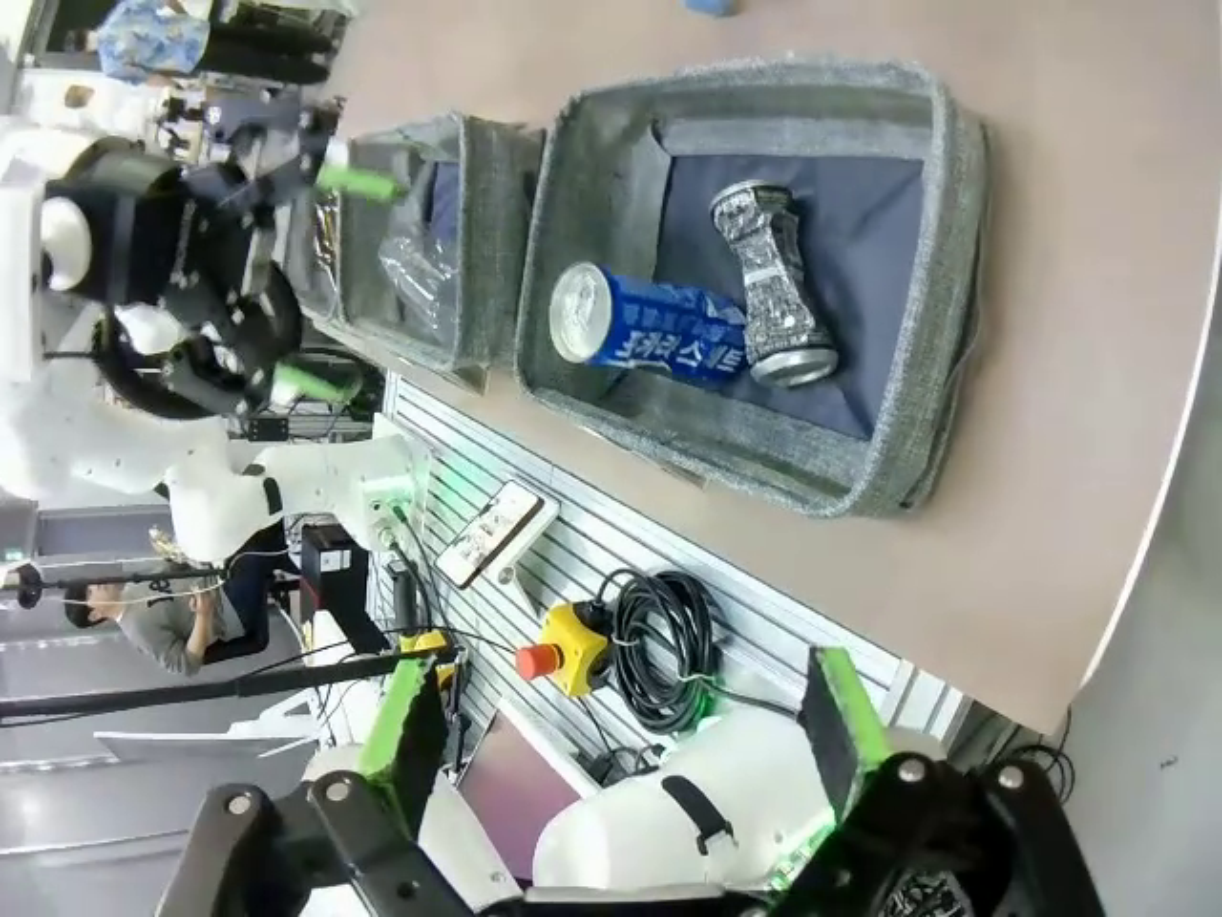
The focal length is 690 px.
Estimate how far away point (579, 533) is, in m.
0.795
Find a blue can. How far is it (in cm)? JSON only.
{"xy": [613, 319], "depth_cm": 35.6}
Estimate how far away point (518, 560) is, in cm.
80.8
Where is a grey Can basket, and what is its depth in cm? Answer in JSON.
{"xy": [617, 142], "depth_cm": 46.8}
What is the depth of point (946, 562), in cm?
34.2
